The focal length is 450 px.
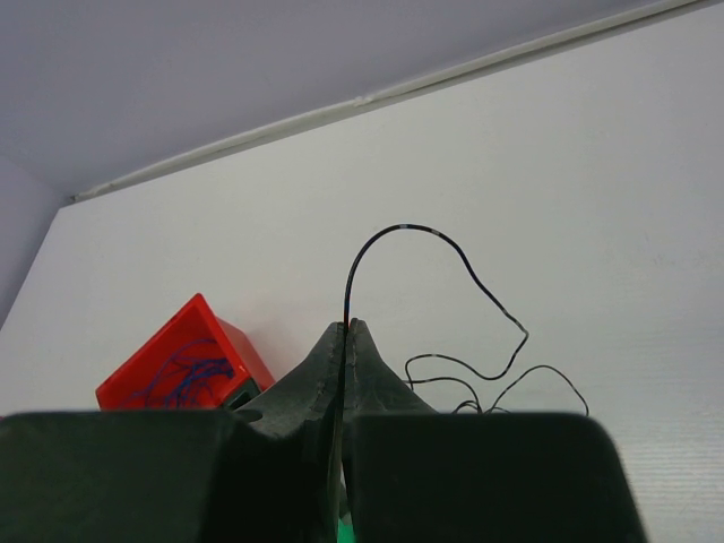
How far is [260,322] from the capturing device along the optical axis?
489mm

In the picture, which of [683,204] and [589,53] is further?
[589,53]

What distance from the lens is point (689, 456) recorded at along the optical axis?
28.7cm

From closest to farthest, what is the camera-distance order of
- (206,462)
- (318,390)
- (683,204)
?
(206,462) < (318,390) < (683,204)

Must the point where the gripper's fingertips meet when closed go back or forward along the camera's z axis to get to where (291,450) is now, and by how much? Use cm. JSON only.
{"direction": "back", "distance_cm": 10.5}

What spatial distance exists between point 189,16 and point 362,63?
0.704ft

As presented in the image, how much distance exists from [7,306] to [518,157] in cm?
82.0

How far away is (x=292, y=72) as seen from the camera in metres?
0.59

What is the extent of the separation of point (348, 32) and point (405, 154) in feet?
0.55

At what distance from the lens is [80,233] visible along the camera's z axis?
74.4 centimetres

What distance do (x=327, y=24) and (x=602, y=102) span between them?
322mm

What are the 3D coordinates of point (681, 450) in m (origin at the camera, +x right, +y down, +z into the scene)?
(0.208, 0.115, 0.290)

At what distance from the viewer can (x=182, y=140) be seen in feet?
2.33

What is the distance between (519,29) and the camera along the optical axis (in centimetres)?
52.7

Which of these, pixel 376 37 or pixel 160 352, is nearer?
pixel 160 352

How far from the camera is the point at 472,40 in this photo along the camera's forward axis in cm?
54.4

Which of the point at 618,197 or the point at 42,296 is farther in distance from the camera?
the point at 42,296

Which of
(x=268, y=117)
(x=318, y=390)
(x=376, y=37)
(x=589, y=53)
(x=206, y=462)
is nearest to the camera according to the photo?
(x=206, y=462)

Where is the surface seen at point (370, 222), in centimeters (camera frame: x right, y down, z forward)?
(0.7, -5.8, 49.6)

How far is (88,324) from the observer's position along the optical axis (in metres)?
0.61

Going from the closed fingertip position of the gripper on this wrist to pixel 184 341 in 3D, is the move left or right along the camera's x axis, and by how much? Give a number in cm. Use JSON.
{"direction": "left", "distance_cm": 18.0}

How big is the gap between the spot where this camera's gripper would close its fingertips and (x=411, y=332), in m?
0.27

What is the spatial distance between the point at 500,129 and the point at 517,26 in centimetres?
14.6

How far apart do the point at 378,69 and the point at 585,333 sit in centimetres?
42.4

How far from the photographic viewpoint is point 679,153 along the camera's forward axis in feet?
1.28

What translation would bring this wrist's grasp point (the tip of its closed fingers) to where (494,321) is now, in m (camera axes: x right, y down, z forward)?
(0.117, 0.021, 0.234)

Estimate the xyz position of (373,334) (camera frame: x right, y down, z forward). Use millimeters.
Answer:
(9, 56, 425)
